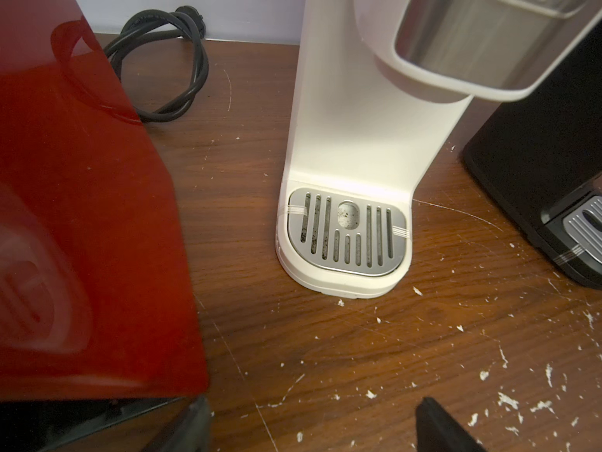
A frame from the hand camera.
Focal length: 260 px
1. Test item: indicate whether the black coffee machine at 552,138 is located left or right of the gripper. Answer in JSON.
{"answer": "right"}
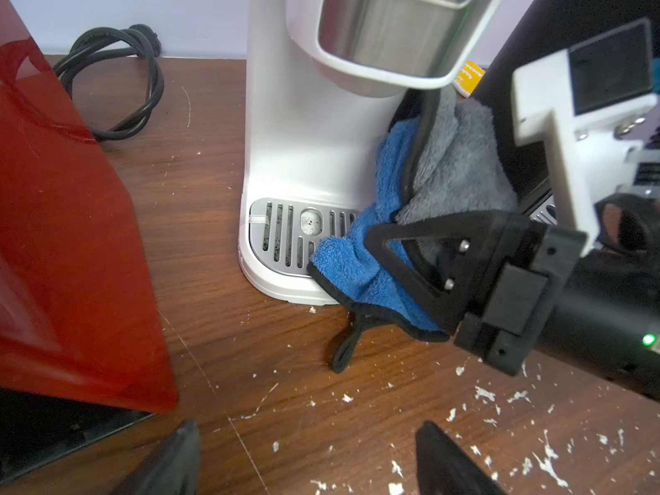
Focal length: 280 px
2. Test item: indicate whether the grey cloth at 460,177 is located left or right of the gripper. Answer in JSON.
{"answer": "right"}
